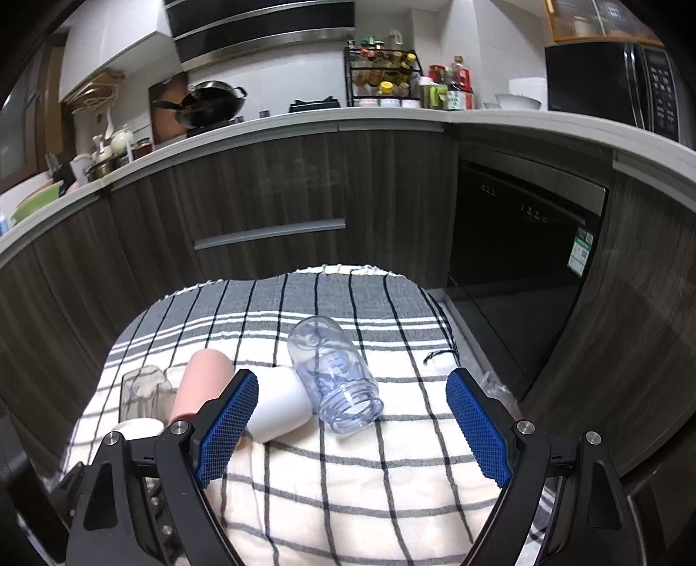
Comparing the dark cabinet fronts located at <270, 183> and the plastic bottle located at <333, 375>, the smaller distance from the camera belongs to the plastic bottle.
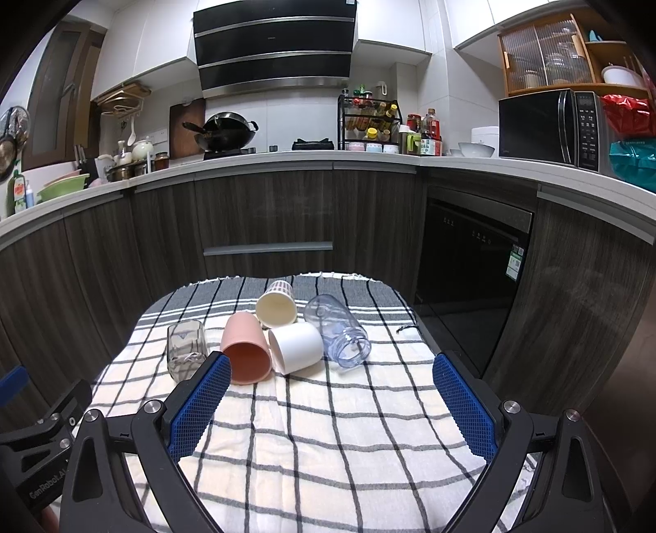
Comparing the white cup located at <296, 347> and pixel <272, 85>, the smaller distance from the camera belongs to the white cup located at <296, 347>.
